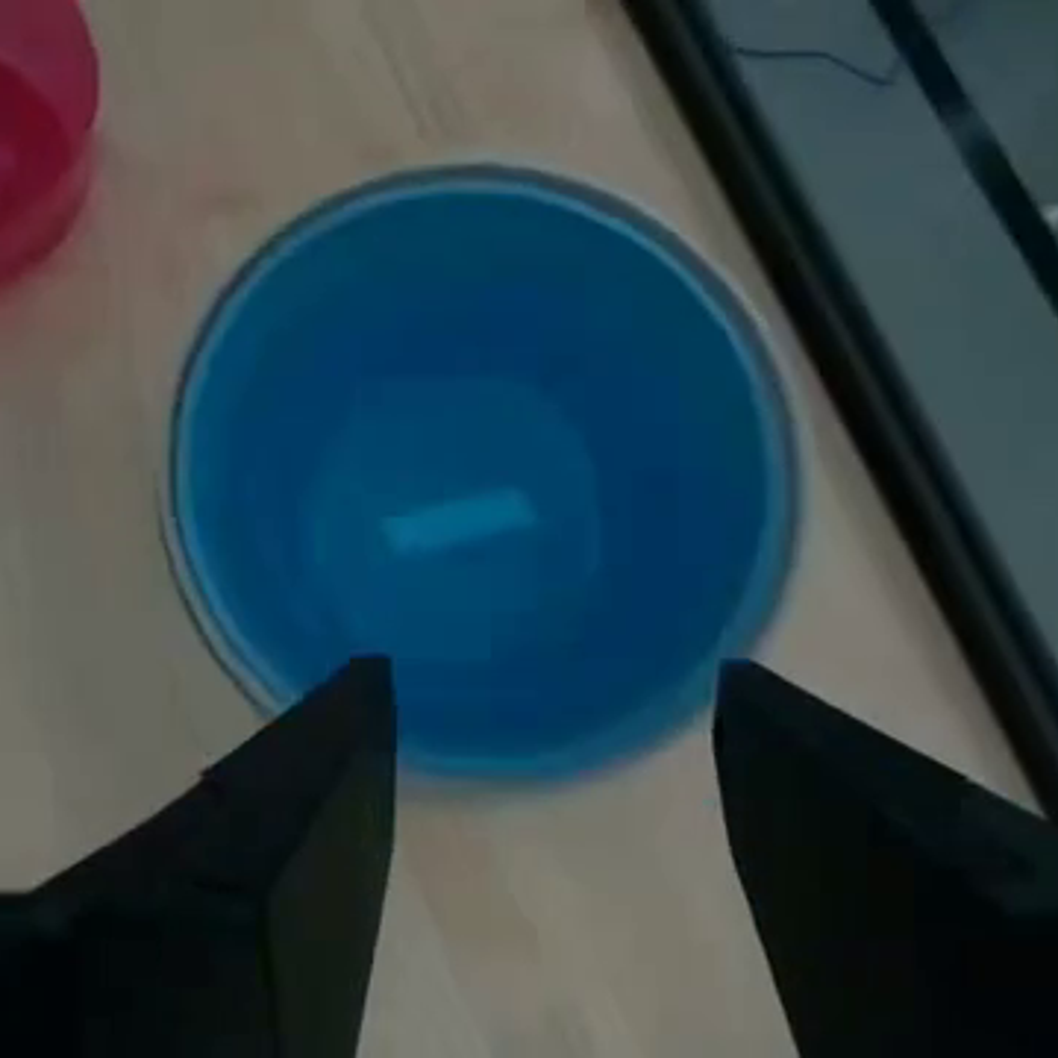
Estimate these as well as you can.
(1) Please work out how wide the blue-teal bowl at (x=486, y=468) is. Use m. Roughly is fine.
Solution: 0.16 m.
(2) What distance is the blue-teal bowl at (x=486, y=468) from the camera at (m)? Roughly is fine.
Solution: 0.30 m.
